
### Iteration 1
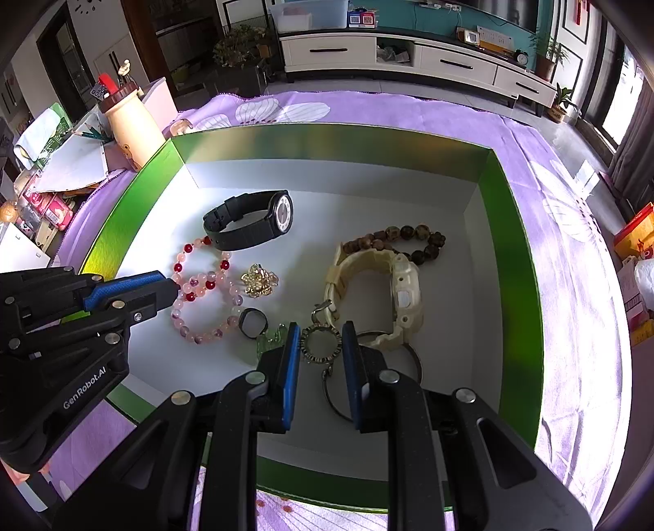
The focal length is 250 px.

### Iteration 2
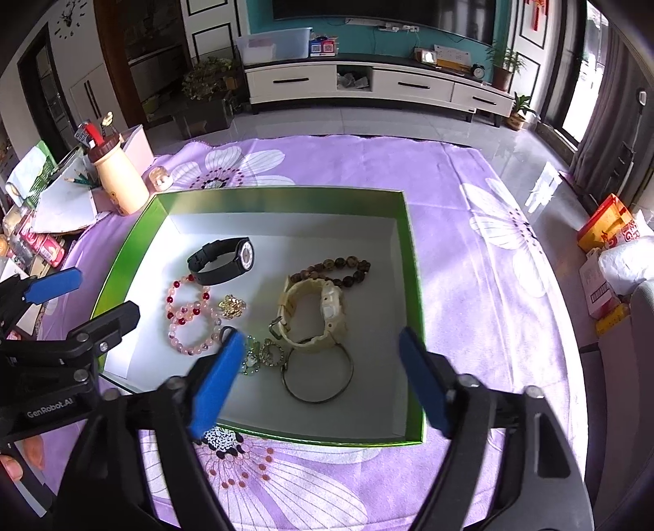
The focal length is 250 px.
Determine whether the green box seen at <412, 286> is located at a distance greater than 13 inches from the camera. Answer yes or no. No.
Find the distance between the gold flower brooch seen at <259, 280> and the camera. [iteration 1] 6.8 inches.
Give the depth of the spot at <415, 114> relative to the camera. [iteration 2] 60.0 inches.
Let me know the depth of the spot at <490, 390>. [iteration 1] 4.1 inches.
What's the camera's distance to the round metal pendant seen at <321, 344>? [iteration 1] 6.2 inches.
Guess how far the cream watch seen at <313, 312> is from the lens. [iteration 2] 9.2 inches.
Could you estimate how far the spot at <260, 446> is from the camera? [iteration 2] 6.6 inches.
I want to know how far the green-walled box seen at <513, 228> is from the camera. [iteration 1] 4.4 inches.
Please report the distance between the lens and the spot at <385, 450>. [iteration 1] 4.7 inches.
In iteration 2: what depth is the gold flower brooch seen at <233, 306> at 9.0 inches.
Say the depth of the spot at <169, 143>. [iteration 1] 7.3 inches.
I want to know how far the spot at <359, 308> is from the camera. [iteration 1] 6.6 inches.
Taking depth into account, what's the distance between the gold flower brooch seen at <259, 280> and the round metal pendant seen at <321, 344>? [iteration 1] 2.4 inches.
